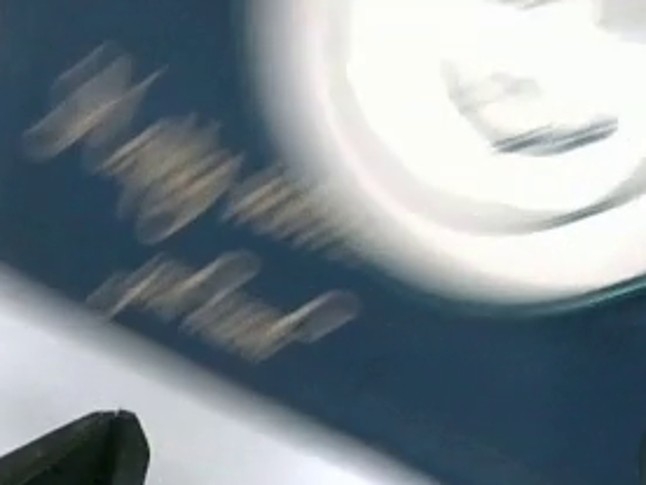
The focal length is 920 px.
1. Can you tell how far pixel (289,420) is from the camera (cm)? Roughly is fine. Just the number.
34
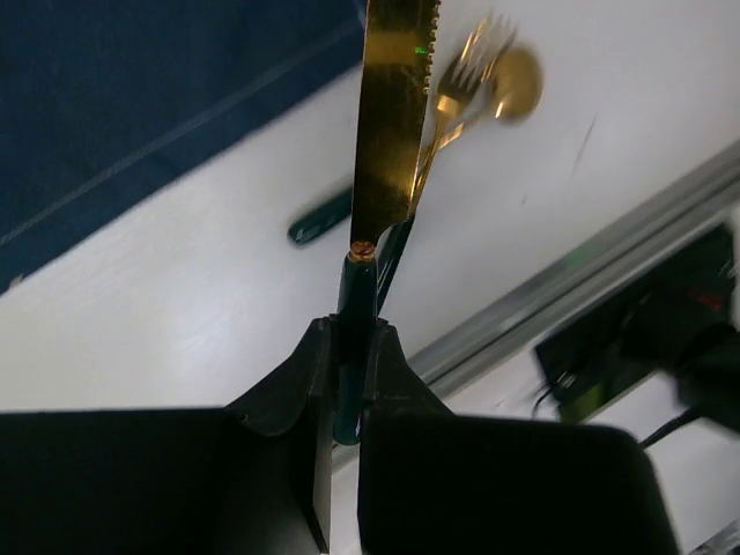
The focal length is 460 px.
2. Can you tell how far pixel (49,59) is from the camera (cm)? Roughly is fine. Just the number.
20
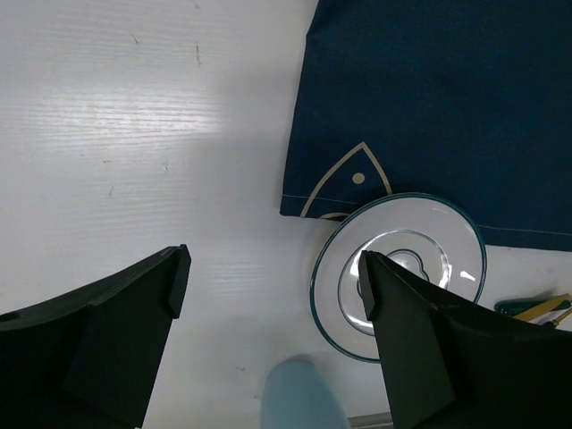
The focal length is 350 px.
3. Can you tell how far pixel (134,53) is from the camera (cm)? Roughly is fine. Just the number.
26
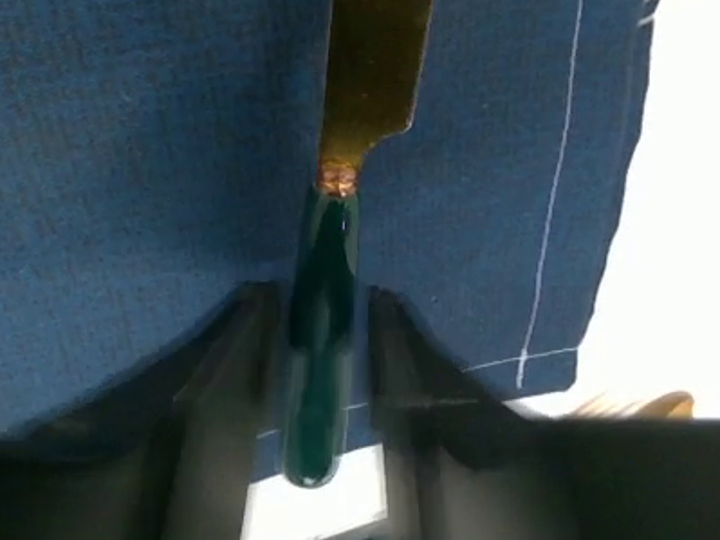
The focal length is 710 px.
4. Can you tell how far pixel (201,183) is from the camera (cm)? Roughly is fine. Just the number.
14
